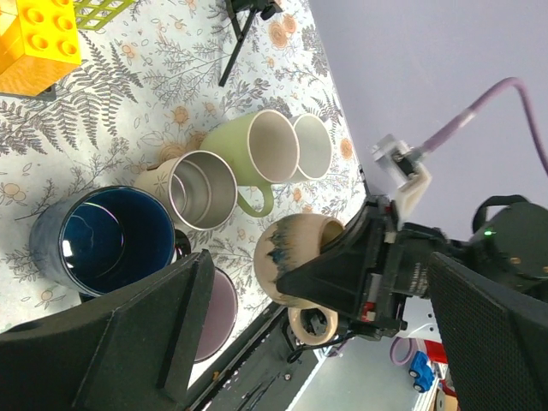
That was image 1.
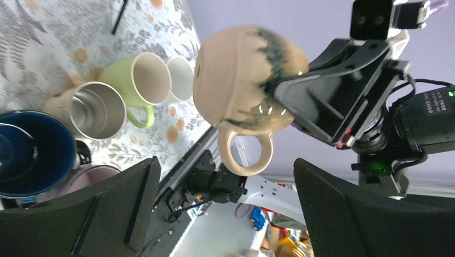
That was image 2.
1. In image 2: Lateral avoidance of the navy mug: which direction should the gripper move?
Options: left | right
right
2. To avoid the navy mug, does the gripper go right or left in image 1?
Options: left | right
right
